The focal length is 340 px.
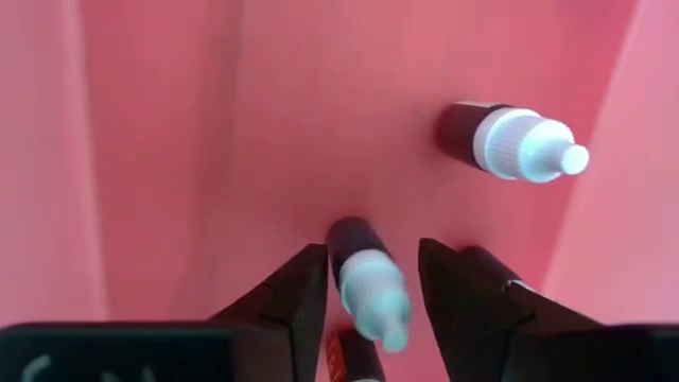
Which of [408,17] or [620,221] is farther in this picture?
[620,221]

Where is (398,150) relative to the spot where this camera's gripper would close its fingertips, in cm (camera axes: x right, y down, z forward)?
(0.8, -3.2, 0.4)

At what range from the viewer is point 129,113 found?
9.6cm

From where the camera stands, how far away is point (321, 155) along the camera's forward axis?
10.9 centimetres

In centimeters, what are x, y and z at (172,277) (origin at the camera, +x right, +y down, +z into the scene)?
(-5.6, 2.9, 11.5)

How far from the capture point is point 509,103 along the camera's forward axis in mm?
114

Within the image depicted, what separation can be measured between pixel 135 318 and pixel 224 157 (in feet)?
0.224

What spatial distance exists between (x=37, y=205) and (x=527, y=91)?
6.18 inches

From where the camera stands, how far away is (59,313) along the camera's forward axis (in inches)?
4.41

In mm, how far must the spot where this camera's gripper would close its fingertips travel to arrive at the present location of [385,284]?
21

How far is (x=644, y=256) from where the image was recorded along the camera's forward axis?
14.8 cm

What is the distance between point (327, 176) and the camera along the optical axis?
0.368 ft

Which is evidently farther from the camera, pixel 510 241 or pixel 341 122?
pixel 510 241

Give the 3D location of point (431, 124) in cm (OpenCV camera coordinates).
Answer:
(3.0, -2.2, 11.2)

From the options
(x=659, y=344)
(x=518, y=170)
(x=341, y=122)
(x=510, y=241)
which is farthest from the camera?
(x=510, y=241)

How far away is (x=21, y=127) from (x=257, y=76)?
65mm

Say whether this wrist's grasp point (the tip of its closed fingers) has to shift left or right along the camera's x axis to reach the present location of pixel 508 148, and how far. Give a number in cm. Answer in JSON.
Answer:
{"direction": "right", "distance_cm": 3.1}

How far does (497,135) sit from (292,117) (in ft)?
0.189

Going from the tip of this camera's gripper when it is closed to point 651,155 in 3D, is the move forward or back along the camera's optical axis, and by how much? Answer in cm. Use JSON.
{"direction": "forward", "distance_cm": 2.2}

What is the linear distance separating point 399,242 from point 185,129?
80mm

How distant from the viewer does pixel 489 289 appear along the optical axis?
0.071m

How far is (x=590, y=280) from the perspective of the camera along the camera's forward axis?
0.148m

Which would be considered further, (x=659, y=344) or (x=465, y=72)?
(x=465, y=72)

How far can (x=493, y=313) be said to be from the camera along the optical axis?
2.54 inches

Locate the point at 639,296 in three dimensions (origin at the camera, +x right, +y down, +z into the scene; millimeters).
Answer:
(137, 48, 156)

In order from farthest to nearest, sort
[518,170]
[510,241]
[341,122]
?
[510,241], [341,122], [518,170]

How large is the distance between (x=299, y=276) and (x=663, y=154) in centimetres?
14.9
